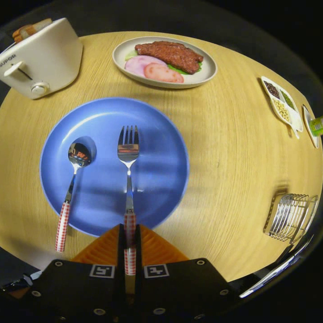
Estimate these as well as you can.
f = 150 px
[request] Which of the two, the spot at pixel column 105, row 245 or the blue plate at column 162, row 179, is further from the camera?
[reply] The blue plate at column 162, row 179
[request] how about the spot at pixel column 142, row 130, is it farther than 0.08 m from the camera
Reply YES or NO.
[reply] YES
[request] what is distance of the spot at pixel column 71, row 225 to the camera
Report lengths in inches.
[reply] 5.9 in
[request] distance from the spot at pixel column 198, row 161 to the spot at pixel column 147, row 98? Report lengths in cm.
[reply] 13.8 cm
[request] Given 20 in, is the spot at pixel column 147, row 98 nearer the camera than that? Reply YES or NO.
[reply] YES
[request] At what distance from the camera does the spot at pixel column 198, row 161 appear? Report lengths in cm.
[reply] 21.3 cm
